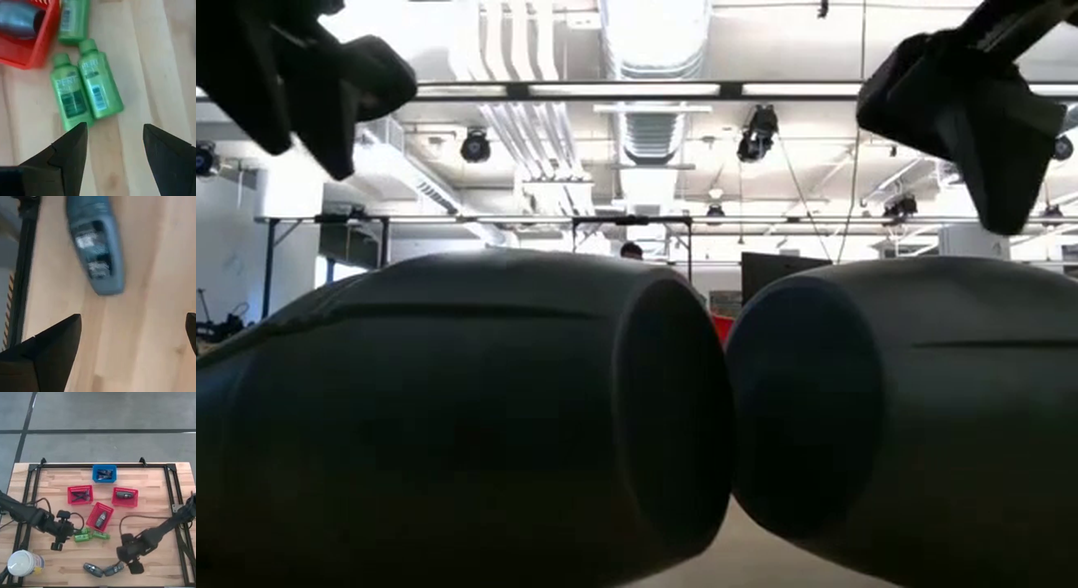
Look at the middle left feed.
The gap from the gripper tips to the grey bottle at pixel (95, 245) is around 8.6 centimeters.
